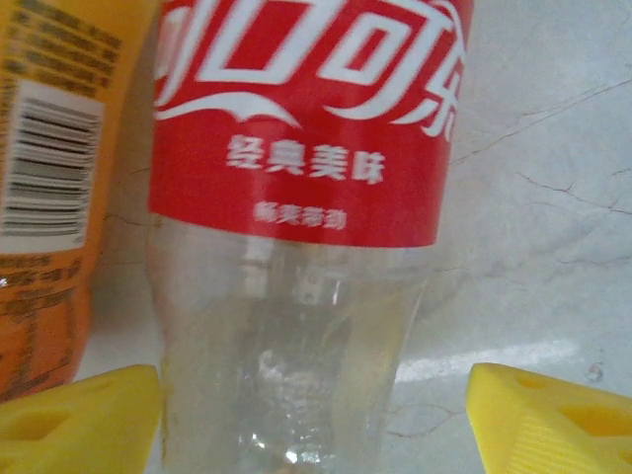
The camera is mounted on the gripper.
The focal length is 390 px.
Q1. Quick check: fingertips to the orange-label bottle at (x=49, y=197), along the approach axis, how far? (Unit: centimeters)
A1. 0.6 centimeters.

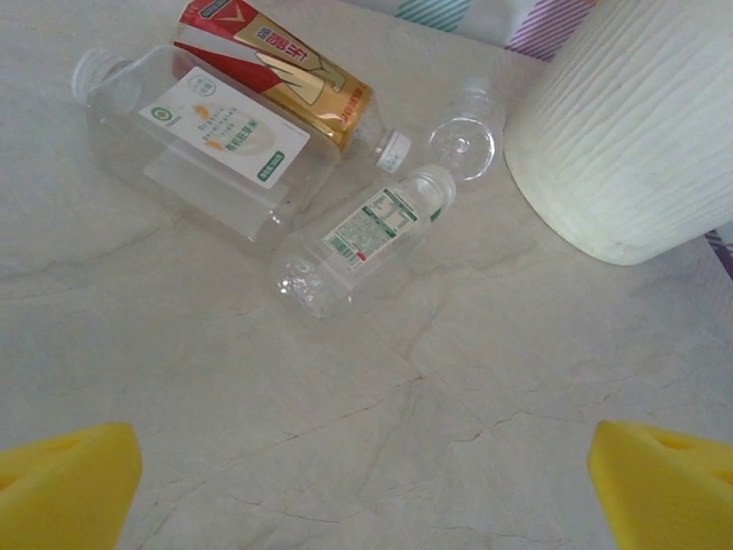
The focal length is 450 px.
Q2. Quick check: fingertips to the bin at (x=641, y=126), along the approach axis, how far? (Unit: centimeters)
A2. 29.3 centimeters.

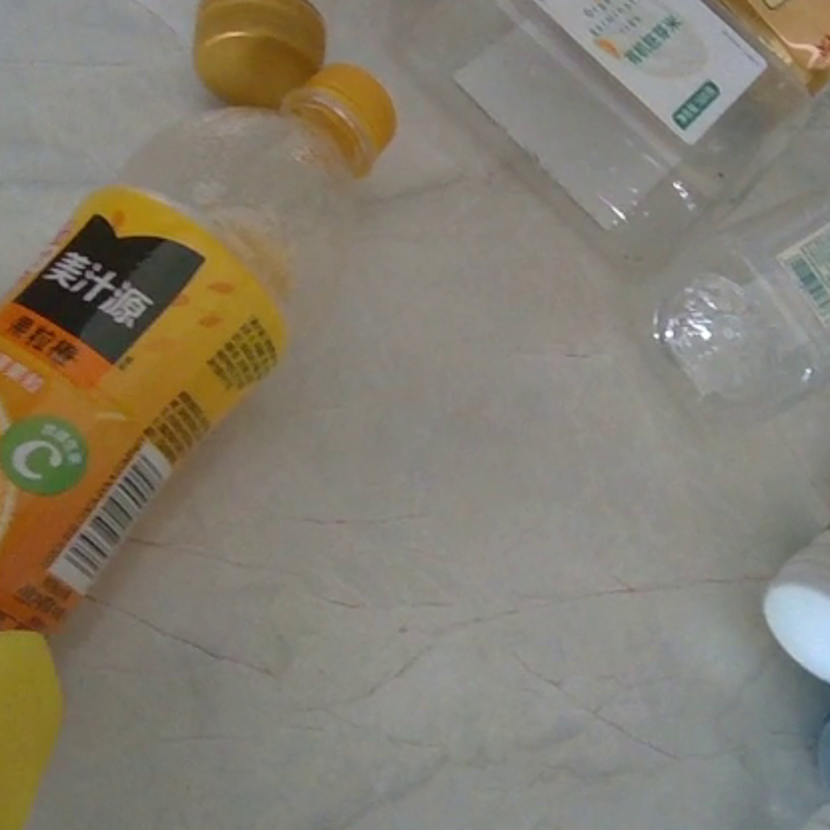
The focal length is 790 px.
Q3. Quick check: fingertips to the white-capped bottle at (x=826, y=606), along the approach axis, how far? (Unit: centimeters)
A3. 10.7 centimeters.

